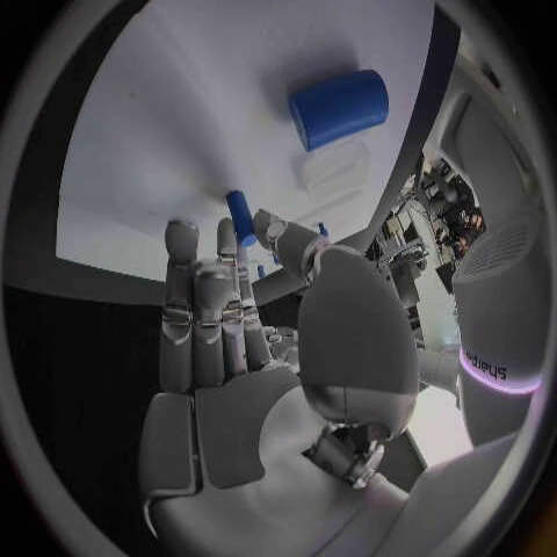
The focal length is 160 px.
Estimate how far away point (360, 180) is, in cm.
15.9
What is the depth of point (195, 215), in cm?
14.4
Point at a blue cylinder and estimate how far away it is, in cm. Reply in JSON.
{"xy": [339, 108], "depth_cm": 6.8}
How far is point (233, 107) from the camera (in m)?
0.075
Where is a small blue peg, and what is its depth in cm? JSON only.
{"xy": [240, 218], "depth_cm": 12.2}
